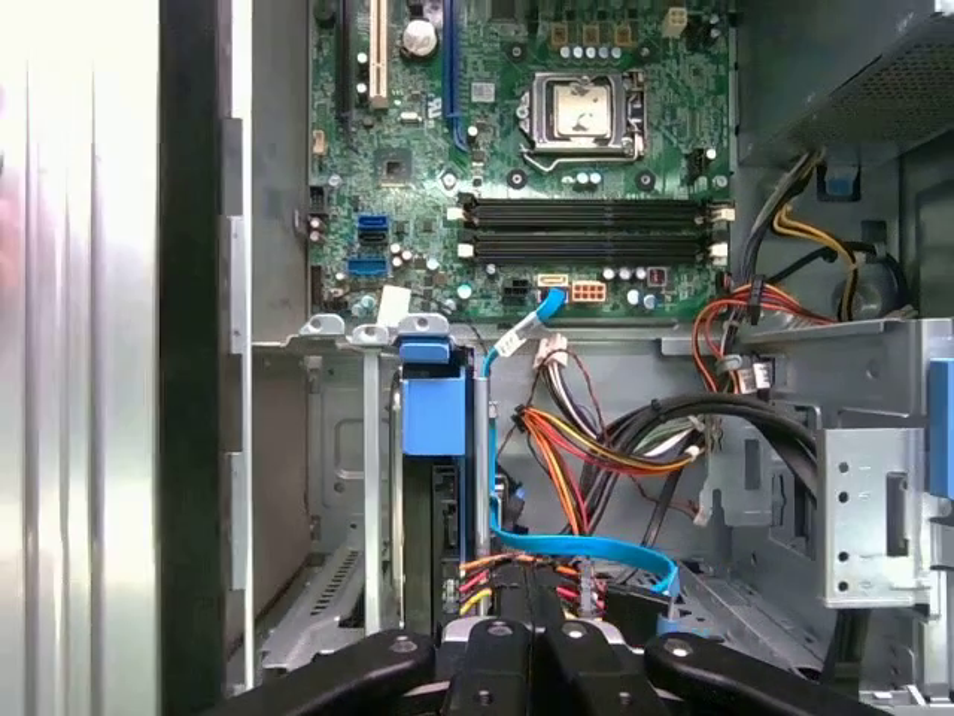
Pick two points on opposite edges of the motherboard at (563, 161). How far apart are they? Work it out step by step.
Real size: about 24.9 cm
Endpoints: (310, 161), (729, 161)
Size in pixels = 729 - 310 = 419 px
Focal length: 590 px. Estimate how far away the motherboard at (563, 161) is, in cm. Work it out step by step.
Distance = focal length * real size / size in pixels = 590 * 24.9 / 419 = 35.1 cm
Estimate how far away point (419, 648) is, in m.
0.107
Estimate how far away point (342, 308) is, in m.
0.339
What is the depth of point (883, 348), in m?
0.221
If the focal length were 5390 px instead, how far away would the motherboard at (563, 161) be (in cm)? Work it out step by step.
Distance = focal length * real size / size in pixels = 5390 * 24.9 / 419 = 320.3 cm
